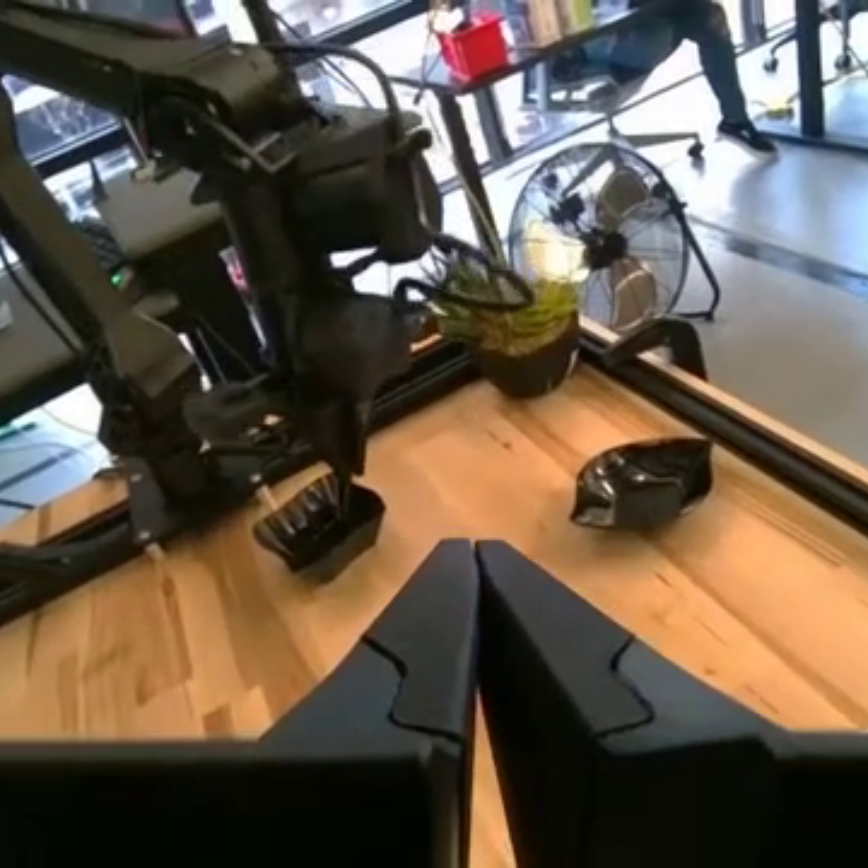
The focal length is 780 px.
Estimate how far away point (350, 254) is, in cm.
47.1
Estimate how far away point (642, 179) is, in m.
2.218
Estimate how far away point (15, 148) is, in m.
0.557
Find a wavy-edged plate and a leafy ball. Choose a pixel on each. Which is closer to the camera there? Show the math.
Wavy-edged plate: at (642, 483), depth ≈ 51.6 cm
Leafy ball: at (495, 305), depth ≈ 64.5 cm
Comparison: 51.6 < 64.5
Closer to the camera: wavy-edged plate
